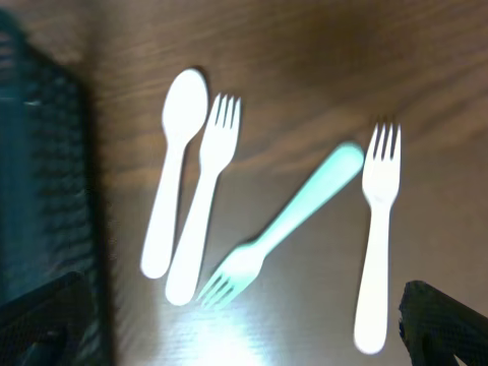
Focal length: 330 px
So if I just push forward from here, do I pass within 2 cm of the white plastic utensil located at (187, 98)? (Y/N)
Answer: N
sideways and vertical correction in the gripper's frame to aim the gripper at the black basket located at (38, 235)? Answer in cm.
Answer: left by 12 cm, then down by 4 cm
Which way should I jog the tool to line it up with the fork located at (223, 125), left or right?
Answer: left
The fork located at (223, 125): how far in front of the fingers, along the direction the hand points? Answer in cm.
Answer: 18 cm
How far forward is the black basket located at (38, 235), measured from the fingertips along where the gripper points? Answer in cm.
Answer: 9 cm
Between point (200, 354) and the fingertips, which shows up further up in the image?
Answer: the fingertips
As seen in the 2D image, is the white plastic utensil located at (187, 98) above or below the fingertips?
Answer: above
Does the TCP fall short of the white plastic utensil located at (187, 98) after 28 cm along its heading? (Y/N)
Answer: N
